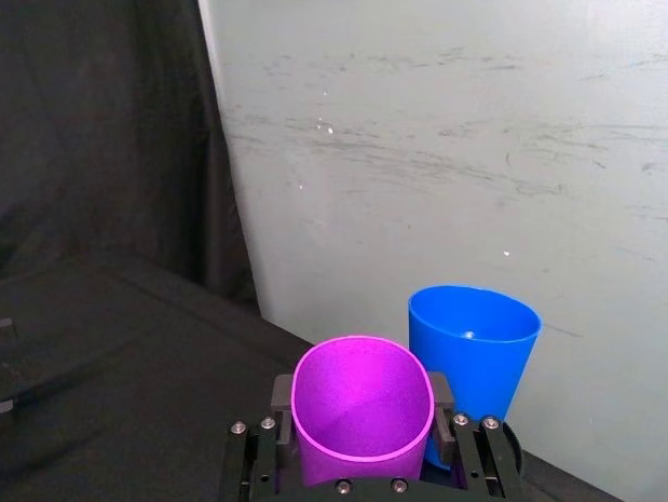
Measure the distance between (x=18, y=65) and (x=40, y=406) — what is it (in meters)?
0.502

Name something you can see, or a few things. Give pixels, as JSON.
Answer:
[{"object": "blue cup", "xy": [476, 349]}, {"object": "purple cup", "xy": [363, 418]}]

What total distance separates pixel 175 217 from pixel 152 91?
240mm

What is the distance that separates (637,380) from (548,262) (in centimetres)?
17.6

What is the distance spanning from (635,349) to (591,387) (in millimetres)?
85

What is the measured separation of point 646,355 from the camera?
50.5 cm

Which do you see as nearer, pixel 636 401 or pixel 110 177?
pixel 636 401

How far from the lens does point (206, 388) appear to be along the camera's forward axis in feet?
1.399

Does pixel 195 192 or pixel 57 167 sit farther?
pixel 195 192

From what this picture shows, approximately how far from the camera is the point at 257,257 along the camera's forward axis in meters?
1.013

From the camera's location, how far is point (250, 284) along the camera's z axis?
0.988 metres

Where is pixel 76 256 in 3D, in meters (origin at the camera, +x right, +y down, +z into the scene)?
(-0.454, 0.010, 0.738)

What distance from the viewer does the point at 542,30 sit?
46.2cm

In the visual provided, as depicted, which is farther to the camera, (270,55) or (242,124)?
(242,124)

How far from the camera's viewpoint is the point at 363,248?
2.515ft

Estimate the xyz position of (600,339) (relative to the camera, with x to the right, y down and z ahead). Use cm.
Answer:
(33.6, 11.2, 53.5)

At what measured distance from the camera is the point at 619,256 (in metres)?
0.487

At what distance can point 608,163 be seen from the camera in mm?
463
